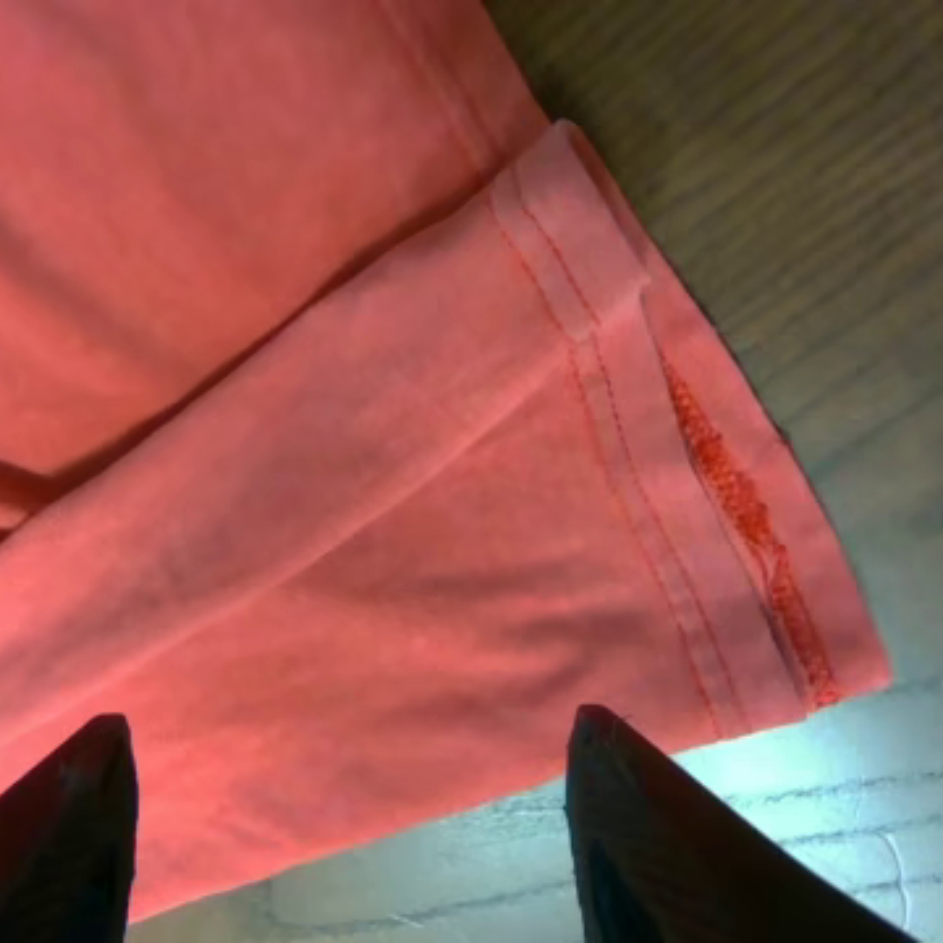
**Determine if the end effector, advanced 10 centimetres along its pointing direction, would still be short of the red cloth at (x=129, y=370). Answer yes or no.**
Yes

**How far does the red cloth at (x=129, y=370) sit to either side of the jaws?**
5.9 centimetres to the left

